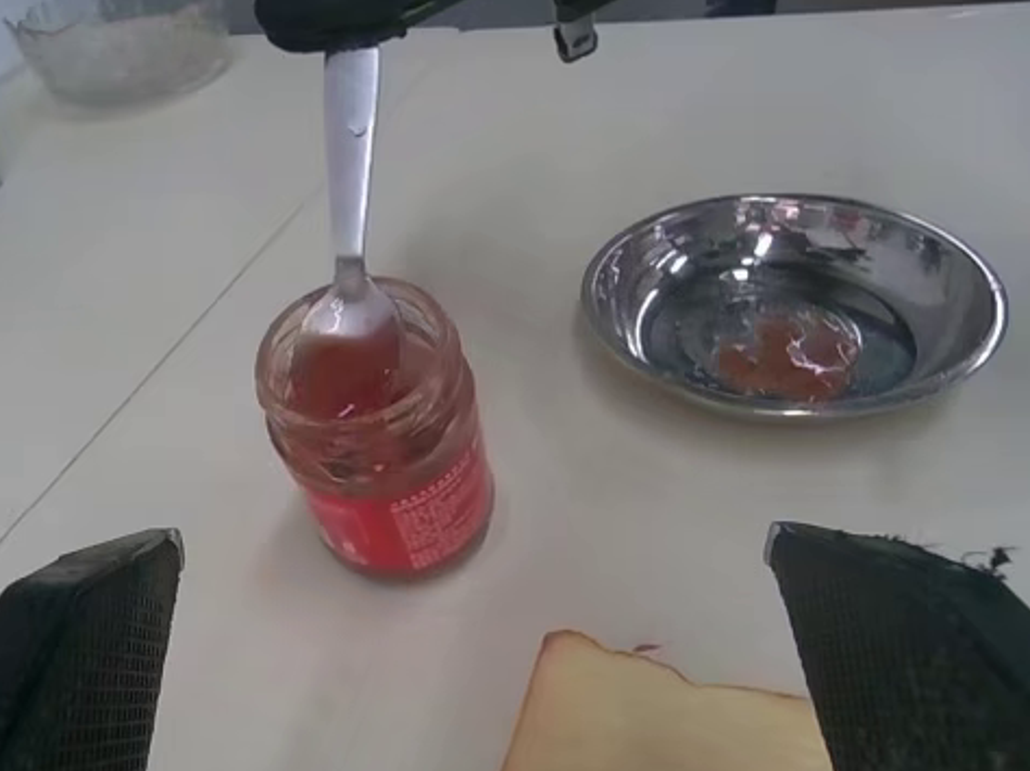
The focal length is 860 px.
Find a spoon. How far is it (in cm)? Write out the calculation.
Pixel: (353, 170)
Opposite edges: (346, 51), (346, 415)
Size in pixels = 415 - 51 = 364 px
Actual size: about 9.2 cm
Distance = focal length * actual size / size in pixels = 860 * 9.2 / 364 = 21.7 cm
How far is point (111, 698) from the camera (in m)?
0.08
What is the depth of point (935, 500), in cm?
25.6
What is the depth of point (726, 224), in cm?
34.2
